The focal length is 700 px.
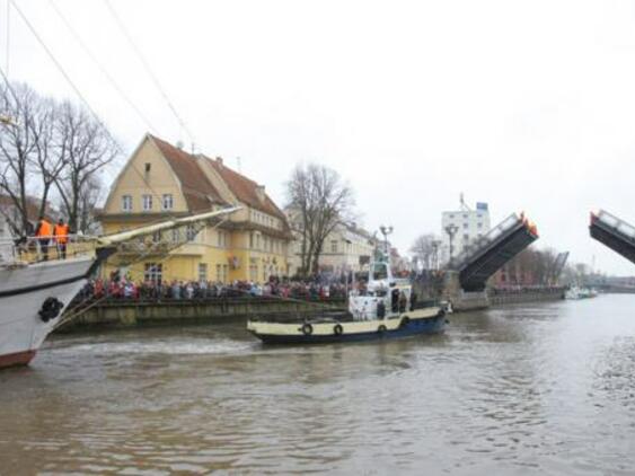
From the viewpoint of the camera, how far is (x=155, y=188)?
158ft

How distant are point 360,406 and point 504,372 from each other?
6.62 metres

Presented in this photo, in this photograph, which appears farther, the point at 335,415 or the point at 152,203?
the point at 152,203

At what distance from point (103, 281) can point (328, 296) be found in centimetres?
1407

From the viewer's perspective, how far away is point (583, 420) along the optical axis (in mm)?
12818

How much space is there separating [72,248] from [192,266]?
2692 cm

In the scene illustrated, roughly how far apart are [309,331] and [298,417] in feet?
42.1

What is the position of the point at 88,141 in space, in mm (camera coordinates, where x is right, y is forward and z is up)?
(-13191, 40345, 5555)

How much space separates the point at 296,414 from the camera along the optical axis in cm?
1312

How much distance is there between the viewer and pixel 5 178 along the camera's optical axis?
38000 millimetres

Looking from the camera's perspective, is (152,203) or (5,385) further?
(152,203)

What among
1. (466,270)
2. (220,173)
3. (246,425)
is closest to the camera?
(246,425)

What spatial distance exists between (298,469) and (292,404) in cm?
473

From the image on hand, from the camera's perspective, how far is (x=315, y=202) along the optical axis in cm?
6226

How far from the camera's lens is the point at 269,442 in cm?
1094

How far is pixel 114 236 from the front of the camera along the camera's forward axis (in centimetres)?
2132

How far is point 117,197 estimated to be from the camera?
48.5 m

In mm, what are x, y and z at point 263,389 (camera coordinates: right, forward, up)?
(-1239, 16075, -3467)

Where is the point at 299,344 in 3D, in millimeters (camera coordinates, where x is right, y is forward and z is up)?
(-666, 25883, -3919)

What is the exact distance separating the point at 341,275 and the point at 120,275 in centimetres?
2085

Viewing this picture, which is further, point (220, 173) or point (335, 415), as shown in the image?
point (220, 173)

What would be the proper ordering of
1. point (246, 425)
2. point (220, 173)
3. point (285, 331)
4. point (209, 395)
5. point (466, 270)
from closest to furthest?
point (246, 425) < point (209, 395) < point (285, 331) < point (466, 270) < point (220, 173)

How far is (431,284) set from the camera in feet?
162
